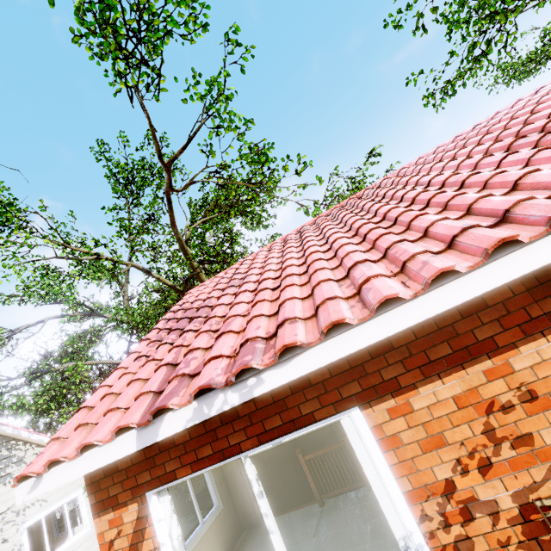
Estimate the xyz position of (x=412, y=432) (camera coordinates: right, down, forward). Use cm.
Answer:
(140, 160, 280)

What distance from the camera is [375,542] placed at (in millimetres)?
4023

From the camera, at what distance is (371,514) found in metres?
4.63

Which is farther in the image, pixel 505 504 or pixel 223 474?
pixel 223 474

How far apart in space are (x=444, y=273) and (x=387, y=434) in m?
1.75

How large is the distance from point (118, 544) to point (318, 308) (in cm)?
411

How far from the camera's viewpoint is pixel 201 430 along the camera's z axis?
3502mm

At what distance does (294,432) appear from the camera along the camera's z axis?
123 inches

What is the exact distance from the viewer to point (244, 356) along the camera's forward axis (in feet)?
9.35

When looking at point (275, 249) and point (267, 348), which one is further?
point (275, 249)

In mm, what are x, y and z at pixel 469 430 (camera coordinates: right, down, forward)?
(1877, 1494, 2664)

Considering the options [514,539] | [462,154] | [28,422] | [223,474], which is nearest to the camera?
[514,539]

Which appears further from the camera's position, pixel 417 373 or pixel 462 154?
pixel 462 154

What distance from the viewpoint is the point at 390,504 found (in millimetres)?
2762

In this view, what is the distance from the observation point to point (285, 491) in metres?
7.20

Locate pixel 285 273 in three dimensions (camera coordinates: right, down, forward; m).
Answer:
(0.17, -0.04, 4.66)

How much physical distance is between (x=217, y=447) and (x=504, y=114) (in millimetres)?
9111

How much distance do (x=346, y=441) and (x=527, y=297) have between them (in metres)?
4.33

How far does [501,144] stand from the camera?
440cm

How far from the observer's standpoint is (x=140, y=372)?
4.29m

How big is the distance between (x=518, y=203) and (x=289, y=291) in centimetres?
258

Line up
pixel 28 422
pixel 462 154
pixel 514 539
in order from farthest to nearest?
pixel 28 422
pixel 462 154
pixel 514 539

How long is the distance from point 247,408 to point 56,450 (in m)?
2.69
